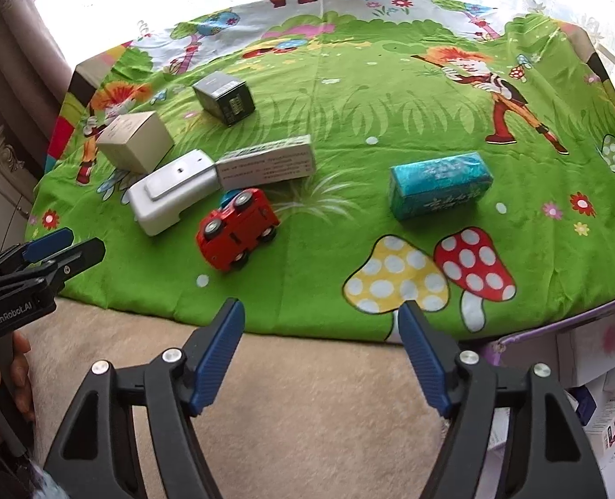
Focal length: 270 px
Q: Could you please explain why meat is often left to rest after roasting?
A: Resting helps the meat keep its juices when it is carved.
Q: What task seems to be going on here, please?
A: Robot grippers handling small objects
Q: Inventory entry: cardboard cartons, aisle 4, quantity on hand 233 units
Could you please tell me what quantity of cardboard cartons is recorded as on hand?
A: The recorded quantity on hand is 233 units.
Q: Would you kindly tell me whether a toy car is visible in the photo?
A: Yes, there is one.
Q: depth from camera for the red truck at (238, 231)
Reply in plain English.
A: The depth of the red truck at (238, 231) is 171 mm.
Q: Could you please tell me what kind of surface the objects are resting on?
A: A green cloth with cartoon prints
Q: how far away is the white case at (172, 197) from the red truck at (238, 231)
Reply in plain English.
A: The 3D distance between the red truck at (238, 231) and the white case at (172, 197) comes to 78 mm.
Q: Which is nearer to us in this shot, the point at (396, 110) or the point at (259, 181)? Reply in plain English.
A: Of the point at (396, 110) and the point at (259, 181), the shallower in depth is the point at (259, 181).
